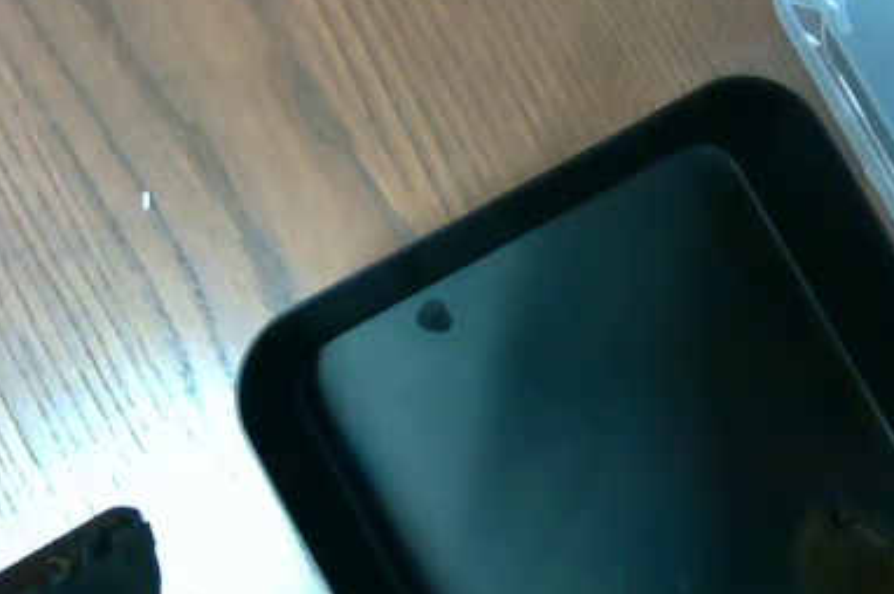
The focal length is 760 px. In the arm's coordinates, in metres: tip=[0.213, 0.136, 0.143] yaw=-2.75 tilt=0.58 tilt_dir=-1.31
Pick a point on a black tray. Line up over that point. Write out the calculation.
Black tray: at (558, 415)
Where the gripper would land: (428, 435)
Offset right in the image ≈ 0.042 m
Offset up in the image ≈ 0.007 m
Image right, in the arm's axes = (cos(yaw), sin(yaw)) = (cos(-2.75), sin(-2.75)) = (-0.924, -0.382)
Image up, in the arm's axes = (-sin(yaw), cos(yaw)) = (0.382, -0.924)
Move = offset right × image right + offset up × image up = 0.042 × (-0.924, -0.382) + 0.007 × (0.382, -0.924) = (-0.036, -0.023) m
Target = tip + move = (0.213, 0.136) + (-0.036, -0.023) = (0.177, 0.113) m
Distance to move = √((-0.036)² + (-0.023)²) = 0.043 m
Already lined up (within 0.02 m)? 0.043 ≥ 0.02, so no
